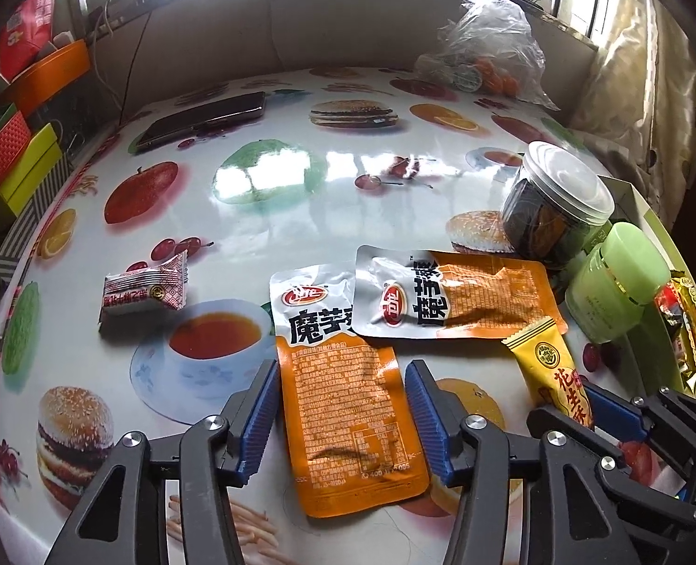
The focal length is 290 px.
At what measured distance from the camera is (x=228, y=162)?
214 millimetres

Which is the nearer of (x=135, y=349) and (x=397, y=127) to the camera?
(x=135, y=349)

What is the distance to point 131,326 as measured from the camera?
0.132m

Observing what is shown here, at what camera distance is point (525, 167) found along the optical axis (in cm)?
14.0

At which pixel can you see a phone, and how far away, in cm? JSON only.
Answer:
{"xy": [203, 118], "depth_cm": 25.9}

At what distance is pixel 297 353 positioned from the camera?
124 mm

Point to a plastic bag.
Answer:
(484, 60)

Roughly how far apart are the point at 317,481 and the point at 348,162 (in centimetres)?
20.9

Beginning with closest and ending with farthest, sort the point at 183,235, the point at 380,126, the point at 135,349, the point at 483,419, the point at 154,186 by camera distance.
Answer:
the point at 483,419
the point at 135,349
the point at 183,235
the point at 154,186
the point at 380,126

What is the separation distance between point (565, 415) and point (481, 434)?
59mm

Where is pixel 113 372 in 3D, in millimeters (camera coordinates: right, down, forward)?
(-132, 49, 116)

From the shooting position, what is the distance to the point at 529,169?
0.137m

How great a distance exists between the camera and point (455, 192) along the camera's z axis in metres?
0.197

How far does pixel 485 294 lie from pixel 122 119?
583mm

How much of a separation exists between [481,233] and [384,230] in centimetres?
6.6

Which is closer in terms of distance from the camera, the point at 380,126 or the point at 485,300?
the point at 485,300

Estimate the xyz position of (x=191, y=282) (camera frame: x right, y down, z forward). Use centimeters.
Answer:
(-9.0, -0.1, 14.9)

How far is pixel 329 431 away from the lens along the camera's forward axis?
104 millimetres

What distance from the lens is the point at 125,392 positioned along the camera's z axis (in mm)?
111
